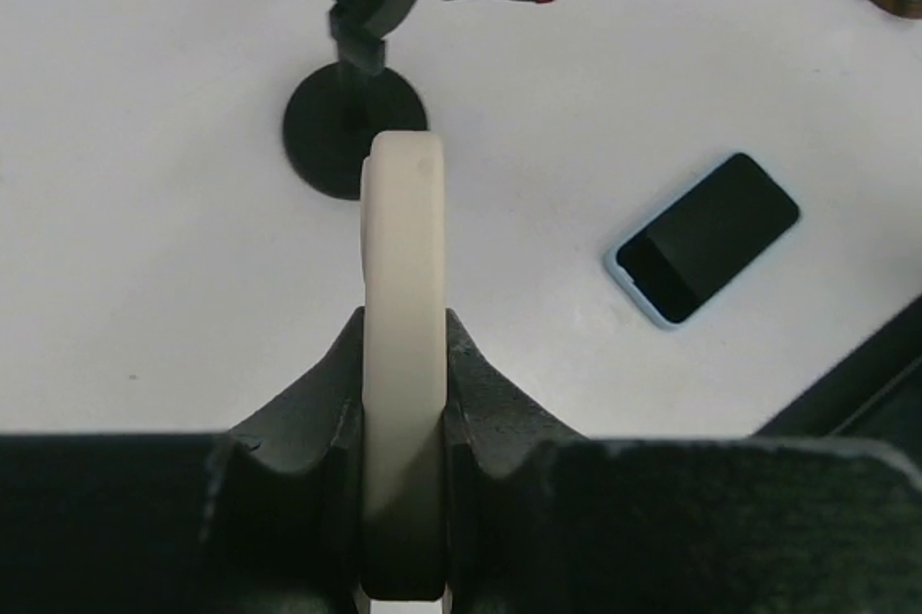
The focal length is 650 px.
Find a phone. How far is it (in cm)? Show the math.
Position in the image: (685, 254)
Opposite edges: (672, 204), (735, 275)
Size in pixels = √((735 − 672)² + (275 − 204)²) = 95 px
Actual size ≈ 6.8 cm
Depth = focal length × actual size / size in pixels = 650 × 6.8 / 95 = 46.5 cm
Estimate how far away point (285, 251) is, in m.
0.467
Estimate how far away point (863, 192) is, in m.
0.499
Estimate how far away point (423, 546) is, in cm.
8.7
